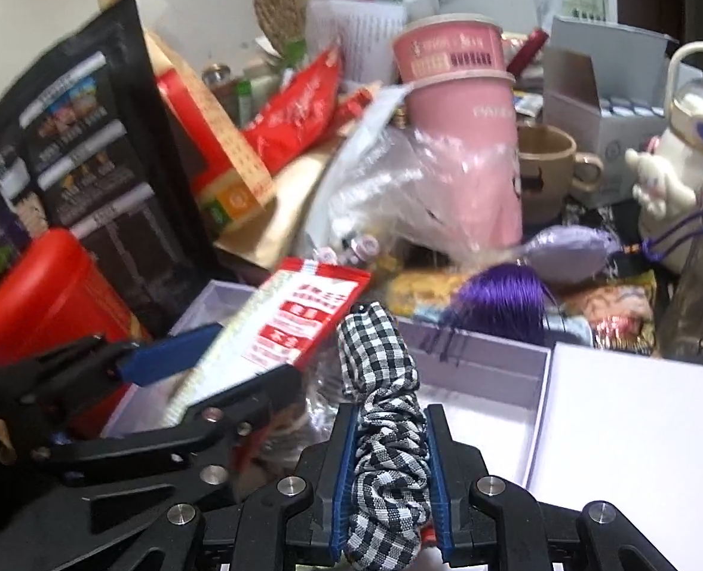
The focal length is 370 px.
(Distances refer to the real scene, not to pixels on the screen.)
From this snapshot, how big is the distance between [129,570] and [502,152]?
24.3cm

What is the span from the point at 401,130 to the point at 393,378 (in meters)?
0.157

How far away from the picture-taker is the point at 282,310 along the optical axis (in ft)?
0.573

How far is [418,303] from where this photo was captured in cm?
19.1

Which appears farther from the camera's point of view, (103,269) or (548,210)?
(548,210)

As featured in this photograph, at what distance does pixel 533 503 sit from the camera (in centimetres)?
6.0

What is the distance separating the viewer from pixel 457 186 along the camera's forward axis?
0.628 feet

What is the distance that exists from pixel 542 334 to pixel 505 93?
0.163 m

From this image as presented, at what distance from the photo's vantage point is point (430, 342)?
7.00 inches

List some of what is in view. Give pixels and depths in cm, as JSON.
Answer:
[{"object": "box", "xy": [494, 382], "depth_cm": 17.7}, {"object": "pink cup", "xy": [459, 137], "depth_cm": 21.0}, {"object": "purple tassel", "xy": [500, 298], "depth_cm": 16.6}, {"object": "black-and-white checked scrunchie", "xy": [384, 436], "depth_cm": 10.5}, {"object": "packet", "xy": [285, 328], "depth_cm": 16.6}]

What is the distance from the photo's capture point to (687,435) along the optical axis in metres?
0.092

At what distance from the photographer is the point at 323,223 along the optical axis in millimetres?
242

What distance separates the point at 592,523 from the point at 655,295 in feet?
0.655

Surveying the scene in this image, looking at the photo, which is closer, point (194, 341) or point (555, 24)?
point (194, 341)

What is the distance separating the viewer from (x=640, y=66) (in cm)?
26.7

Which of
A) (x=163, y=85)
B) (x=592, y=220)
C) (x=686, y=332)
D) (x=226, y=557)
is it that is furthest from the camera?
(x=592, y=220)

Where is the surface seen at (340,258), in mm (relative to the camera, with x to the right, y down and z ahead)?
(-7, -16, 210)

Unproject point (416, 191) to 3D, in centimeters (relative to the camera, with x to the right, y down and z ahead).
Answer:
(3.1, -4.7, 17.5)
